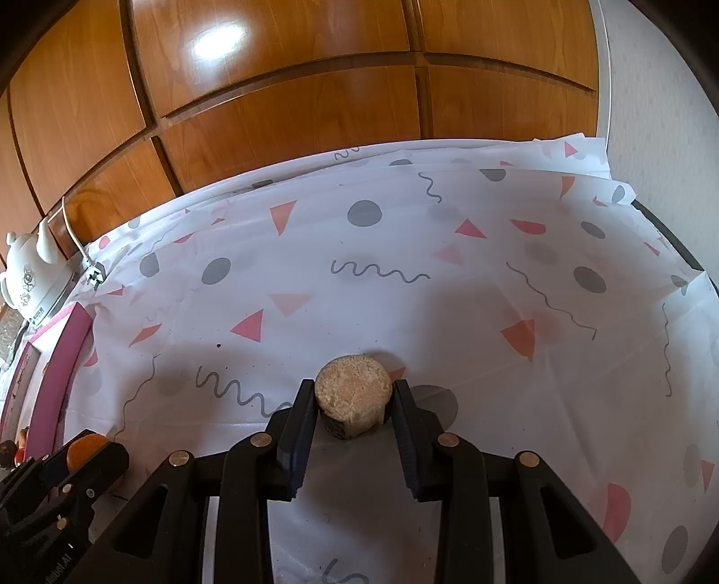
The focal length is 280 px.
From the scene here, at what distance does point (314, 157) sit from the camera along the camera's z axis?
0.326m

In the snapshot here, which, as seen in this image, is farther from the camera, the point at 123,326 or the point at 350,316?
the point at 123,326

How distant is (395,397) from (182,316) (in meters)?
0.178

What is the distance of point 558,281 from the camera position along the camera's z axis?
15.8cm

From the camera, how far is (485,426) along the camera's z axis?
10.6 cm

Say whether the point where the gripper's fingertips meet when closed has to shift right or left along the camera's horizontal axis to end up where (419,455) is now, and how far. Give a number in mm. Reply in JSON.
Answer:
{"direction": "right", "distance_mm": 18}

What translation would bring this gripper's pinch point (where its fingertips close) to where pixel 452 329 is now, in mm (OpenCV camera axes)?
(55, -27, 18)

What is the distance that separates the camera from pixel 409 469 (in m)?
0.076

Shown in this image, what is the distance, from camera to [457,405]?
0.116 metres

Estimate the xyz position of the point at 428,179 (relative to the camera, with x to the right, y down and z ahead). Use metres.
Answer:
(0.069, -0.122, 0.224)

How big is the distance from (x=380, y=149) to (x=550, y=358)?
0.326 m

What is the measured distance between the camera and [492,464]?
6.8 cm

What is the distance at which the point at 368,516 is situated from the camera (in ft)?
0.292

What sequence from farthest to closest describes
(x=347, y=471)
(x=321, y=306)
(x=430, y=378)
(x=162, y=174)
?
(x=162, y=174) → (x=321, y=306) → (x=430, y=378) → (x=347, y=471)

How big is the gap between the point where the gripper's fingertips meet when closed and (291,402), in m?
0.033

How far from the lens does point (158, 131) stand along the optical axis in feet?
0.881

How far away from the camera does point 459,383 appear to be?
0.124m

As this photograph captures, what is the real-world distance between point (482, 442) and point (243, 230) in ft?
0.815

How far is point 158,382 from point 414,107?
0.423m

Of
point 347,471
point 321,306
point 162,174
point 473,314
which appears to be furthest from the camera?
point 162,174

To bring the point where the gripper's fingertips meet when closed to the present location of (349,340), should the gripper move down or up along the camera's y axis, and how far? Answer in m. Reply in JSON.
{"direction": "up", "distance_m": 0.021}

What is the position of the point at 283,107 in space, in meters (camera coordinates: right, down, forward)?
(-0.092, -0.275, 0.285)

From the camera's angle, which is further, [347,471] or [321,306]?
[321,306]

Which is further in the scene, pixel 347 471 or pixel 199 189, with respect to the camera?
pixel 199 189

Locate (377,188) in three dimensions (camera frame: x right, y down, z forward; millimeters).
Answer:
(23, -112, 230)

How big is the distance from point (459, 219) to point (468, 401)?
16.5 cm

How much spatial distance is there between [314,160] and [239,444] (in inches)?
13.86
